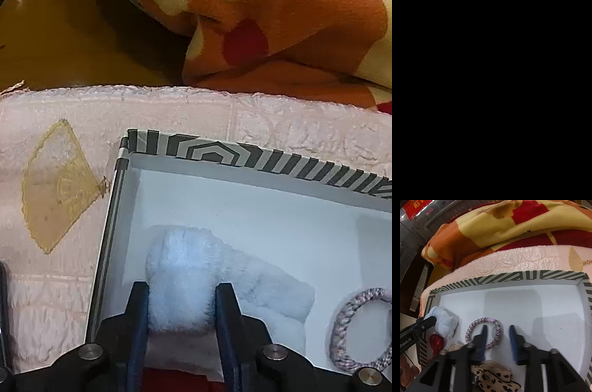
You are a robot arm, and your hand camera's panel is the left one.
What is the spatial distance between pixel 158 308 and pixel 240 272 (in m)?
0.04

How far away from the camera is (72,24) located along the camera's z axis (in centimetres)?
23.2

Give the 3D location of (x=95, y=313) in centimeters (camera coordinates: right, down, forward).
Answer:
(-3.8, 4.4, 10.9)

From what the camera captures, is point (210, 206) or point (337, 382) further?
point (210, 206)

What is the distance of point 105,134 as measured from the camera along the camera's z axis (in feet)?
0.53

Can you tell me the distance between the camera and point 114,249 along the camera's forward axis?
0.489ft

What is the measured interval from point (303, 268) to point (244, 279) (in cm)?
5.9

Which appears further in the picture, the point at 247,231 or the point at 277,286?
the point at 247,231

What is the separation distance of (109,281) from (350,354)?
13.9cm

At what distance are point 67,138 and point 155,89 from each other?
0.06 metres

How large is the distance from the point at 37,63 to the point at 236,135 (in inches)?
6.40

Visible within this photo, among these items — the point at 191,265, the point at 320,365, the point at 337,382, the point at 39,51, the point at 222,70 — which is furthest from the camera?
the point at 39,51

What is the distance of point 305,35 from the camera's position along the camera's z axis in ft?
0.49

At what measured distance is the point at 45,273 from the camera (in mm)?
140

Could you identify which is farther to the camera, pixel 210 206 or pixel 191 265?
pixel 210 206

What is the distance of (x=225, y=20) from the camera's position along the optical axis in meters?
0.15

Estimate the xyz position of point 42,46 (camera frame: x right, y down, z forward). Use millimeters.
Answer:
(-122, -124, 216)

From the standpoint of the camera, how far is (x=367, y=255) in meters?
0.18

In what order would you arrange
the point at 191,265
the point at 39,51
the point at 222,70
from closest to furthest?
the point at 191,265 < the point at 222,70 < the point at 39,51

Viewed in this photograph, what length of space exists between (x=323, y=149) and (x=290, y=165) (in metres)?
0.04

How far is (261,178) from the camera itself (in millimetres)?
171

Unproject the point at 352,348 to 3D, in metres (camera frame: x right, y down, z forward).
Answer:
(0.091, 0.085, 0.150)

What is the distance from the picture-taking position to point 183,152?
0.507 feet
